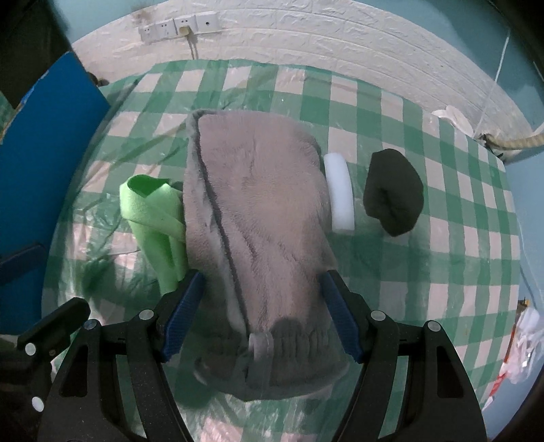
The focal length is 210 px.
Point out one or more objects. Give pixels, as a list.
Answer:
- checked plastic-covered worktop [458,255]

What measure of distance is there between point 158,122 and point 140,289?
0.162 m

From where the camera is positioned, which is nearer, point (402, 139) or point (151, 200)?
point (151, 200)

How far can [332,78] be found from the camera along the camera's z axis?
7.24 inches

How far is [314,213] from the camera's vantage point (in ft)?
0.404

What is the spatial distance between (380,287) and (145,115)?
0.931ft

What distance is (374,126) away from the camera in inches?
7.15

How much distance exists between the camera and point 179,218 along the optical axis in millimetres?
123

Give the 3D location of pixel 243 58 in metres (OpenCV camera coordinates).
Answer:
(-0.066, -0.560, 0.565)

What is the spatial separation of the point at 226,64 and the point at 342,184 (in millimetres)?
190

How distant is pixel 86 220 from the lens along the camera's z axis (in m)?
0.146

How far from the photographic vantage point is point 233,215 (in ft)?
0.396

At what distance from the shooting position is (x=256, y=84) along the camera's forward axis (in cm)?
18.9

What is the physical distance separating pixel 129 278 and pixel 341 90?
0.275 m

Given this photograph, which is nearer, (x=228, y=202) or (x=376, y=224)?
(x=228, y=202)

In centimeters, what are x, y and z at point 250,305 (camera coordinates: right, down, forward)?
(-0.7, 4.4, 10.3)

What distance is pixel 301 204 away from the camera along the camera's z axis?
125 mm
